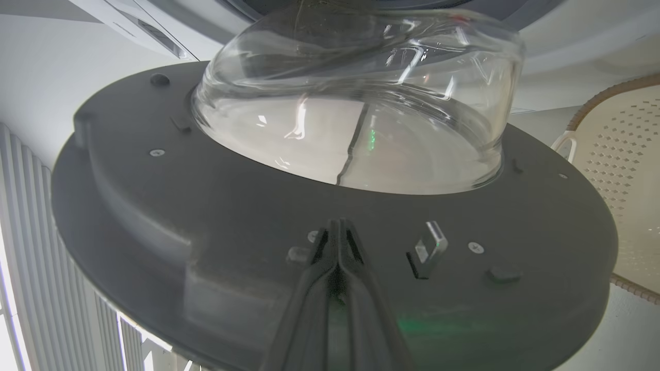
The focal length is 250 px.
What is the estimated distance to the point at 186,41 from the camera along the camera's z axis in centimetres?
34.0
